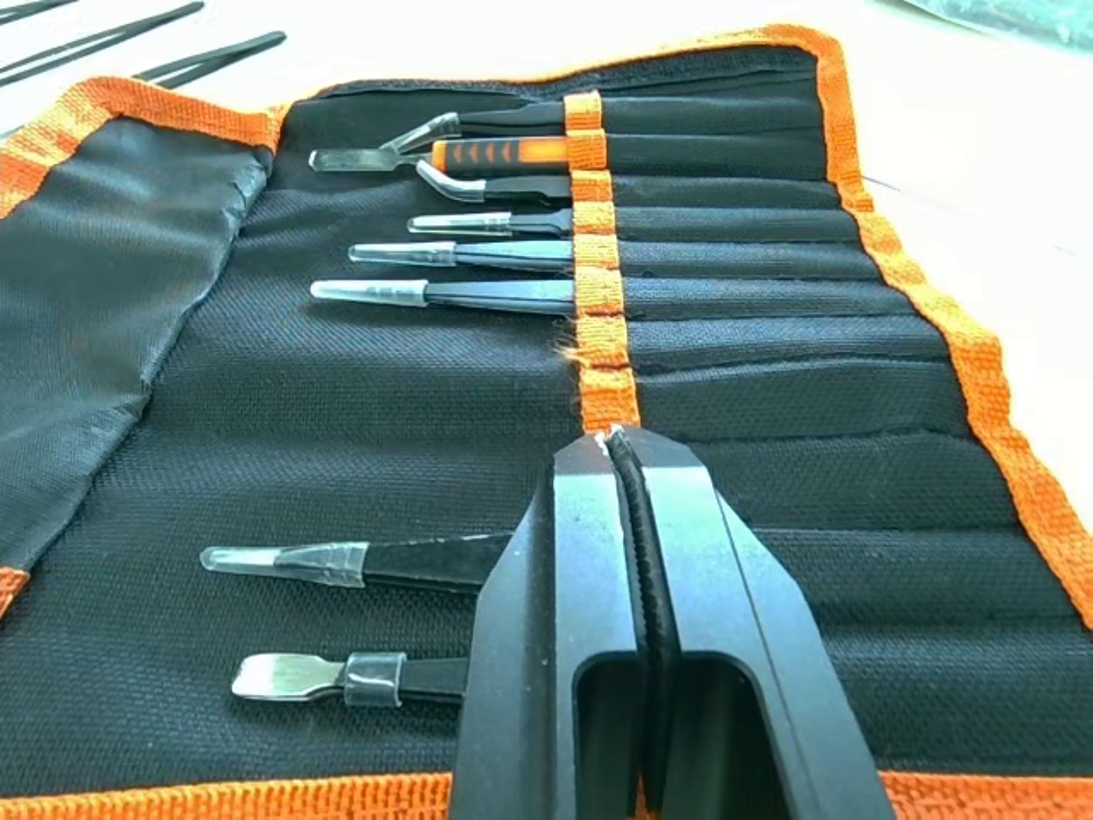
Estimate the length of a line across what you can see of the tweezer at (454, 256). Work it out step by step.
True size ≈ 5.4 cm
Opposite edges: (349, 256), (572, 256)
Size in the image = 572 - 349 = 223 px
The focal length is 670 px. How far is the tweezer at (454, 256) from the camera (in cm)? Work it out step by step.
Depth = focal length * true size / size in the image = 670 * 5.4 / 223 = 16.2 cm
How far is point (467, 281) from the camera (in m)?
0.16
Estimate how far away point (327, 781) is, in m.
0.09
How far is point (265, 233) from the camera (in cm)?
17.1
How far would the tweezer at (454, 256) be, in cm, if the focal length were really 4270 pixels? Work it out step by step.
Depth = focal length * true size / size in the image = 4270 * 5.4 / 223 = 103.4 cm
